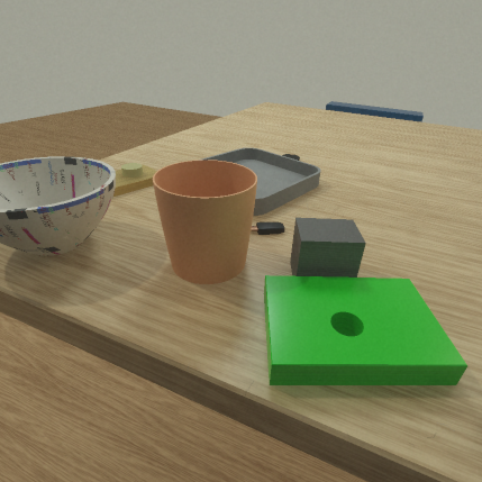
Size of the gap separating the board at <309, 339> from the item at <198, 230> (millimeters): 26 mm
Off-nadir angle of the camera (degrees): 58 deg
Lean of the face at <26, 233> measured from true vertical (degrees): 25 deg
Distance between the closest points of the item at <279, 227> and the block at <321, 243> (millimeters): 44 mm
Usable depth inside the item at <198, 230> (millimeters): 71 mm
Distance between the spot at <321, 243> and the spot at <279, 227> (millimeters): 88 mm
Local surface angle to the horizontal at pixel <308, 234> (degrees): 0 deg
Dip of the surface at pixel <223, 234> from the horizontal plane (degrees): 85 deg
